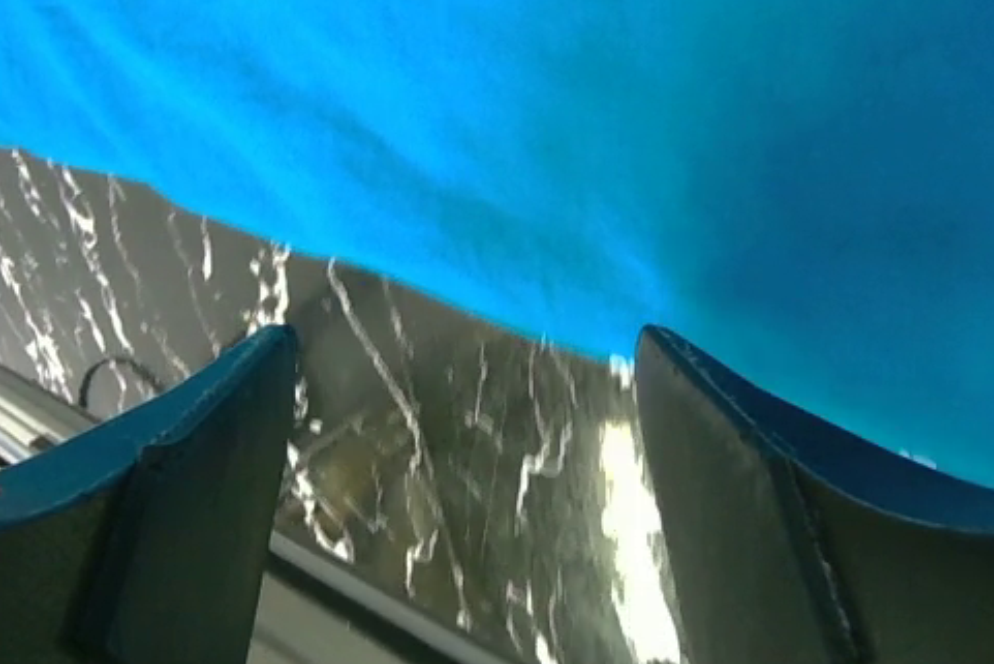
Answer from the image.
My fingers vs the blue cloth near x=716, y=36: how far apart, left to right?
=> Right: 42 millimetres
